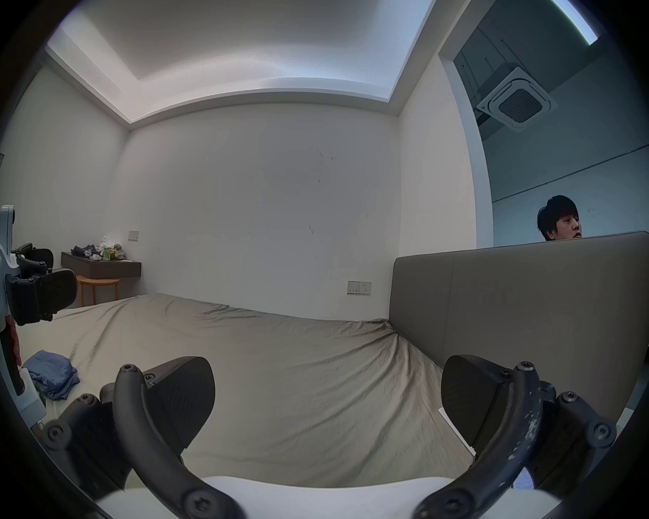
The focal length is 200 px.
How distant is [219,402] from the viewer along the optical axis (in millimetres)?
420

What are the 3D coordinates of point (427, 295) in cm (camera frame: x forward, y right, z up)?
(90.7, 50.8, -17.9)

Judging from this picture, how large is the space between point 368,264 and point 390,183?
68.7 centimetres

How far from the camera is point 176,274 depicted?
1.439 metres

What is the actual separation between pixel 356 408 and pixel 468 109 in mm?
1422

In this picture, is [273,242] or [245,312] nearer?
[245,312]

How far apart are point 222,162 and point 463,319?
195.4 cm

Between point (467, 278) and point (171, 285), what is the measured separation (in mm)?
2031

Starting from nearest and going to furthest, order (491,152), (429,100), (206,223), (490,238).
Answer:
1. (490,238)
2. (429,100)
3. (206,223)
4. (491,152)

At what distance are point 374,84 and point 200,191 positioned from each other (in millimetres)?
1909

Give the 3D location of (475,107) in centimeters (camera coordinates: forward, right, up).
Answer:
(221.8, 264.4, 270.2)

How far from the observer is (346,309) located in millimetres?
1478

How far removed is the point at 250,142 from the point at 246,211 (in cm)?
64.3

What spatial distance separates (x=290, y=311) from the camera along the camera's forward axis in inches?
57.69

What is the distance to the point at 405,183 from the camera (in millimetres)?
1433

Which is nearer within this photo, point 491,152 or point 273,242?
point 273,242

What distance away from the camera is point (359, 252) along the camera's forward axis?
149.3 centimetres

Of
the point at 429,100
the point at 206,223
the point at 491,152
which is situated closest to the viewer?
the point at 429,100

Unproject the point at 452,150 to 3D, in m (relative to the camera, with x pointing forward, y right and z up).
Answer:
(0.799, 0.651, 0.557)

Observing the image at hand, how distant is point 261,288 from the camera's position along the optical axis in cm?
146.4

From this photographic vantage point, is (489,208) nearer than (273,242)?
Yes

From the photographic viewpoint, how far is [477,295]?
55.4cm

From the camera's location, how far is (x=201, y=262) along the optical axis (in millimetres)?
1452
